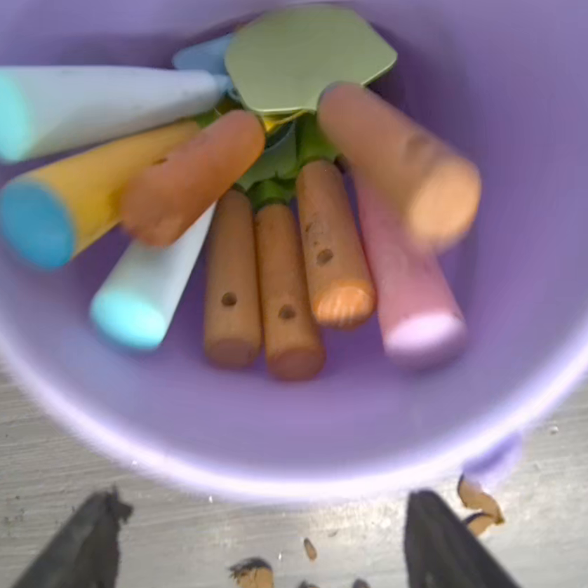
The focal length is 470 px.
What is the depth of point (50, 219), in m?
0.130
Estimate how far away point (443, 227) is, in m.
0.126
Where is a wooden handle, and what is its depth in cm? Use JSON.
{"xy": [168, 195], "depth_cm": 13.9}
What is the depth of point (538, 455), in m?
0.296
